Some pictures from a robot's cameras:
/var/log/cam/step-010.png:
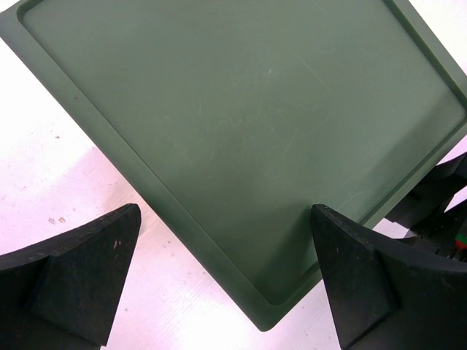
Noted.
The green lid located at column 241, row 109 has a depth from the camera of six inches.
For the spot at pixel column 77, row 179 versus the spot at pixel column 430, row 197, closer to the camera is the spot at pixel column 430, row 197.
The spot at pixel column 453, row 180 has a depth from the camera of seven inches.
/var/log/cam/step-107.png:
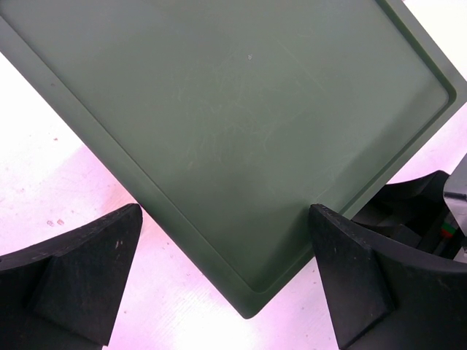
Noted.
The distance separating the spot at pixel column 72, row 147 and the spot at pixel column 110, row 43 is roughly ten inches.
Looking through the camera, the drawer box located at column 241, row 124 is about six inches away.
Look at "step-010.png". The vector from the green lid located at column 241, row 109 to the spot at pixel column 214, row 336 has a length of twelve inches.
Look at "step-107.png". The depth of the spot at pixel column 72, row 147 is thirteen inches.
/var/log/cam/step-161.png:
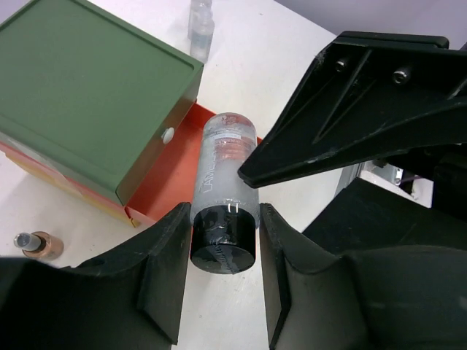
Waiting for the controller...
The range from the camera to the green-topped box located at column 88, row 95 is twelve inches.
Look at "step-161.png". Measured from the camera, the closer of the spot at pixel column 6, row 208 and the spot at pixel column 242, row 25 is the spot at pixel column 6, row 208.
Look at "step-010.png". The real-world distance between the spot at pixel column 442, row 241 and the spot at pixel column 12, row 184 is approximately seventeen inches.
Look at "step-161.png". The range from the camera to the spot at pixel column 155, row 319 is three inches.
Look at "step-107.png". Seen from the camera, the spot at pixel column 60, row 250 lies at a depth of three inches.
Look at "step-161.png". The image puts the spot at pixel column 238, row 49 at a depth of twenty-five inches.
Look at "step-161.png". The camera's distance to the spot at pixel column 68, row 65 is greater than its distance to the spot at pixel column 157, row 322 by nine inches.
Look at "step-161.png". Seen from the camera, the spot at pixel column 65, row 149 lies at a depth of eleven inches.
